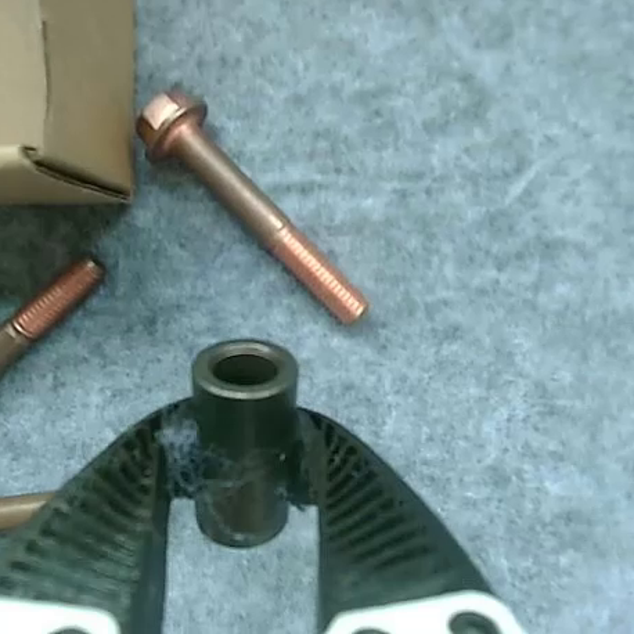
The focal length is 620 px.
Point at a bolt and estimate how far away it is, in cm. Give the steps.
Position in the image: (249, 226)
Endpoints: (152, 101), (317, 299)
Size in pixels = √((317 − 152)² + (299 − 101)²) = 258 px
Actual size ≈ 6.5 cm
Depth = focal length × actual size ÷ size in pixels = 620 × 6.5 ÷ 258 = 15.6 cm
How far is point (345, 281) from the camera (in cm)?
15.7
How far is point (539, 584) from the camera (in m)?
0.156
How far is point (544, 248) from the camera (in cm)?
15.3
